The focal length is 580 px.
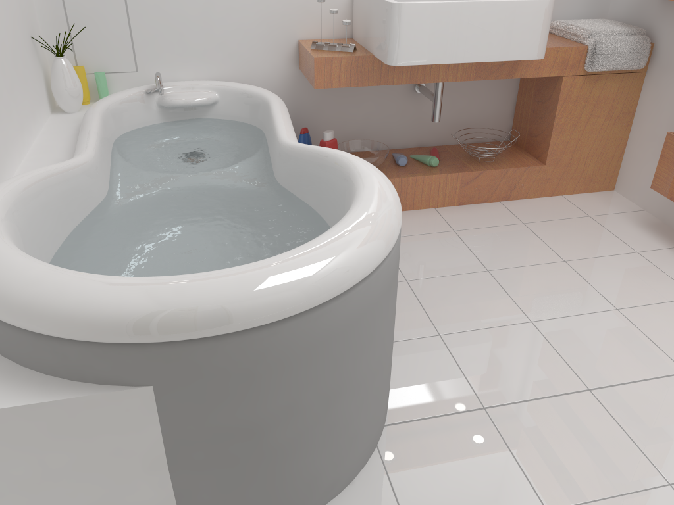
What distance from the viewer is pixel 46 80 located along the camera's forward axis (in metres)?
2.32

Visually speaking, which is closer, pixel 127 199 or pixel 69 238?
pixel 69 238

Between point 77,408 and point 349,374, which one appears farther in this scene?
point 349,374

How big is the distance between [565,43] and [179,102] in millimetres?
1681

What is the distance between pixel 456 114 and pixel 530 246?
33.4 inches

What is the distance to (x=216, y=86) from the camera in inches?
96.6

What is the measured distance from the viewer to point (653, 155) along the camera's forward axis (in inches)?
104

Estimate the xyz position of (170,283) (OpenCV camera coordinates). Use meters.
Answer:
(-0.28, 0.05, 1.00)

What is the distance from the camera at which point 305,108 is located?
2.73 metres

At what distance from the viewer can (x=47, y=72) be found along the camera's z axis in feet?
7.69

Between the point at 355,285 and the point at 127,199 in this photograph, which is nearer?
the point at 355,285

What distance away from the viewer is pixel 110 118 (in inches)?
87.3

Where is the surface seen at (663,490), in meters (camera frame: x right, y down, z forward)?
(0.79, 0.58, 1.41)

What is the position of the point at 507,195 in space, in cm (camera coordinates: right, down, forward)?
(82, -27, 280)

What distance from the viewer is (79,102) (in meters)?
2.33

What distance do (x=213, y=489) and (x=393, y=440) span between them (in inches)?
21.3

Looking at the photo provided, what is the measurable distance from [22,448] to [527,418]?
1231 mm

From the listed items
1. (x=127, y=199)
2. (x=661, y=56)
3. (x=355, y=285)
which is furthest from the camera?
(x=661, y=56)

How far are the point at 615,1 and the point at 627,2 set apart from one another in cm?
9

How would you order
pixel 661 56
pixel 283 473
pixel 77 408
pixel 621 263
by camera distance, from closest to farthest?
pixel 77 408 → pixel 283 473 → pixel 621 263 → pixel 661 56

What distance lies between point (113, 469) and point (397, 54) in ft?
5.49

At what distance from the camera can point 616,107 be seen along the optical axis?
2.69m

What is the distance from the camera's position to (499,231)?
2547 mm
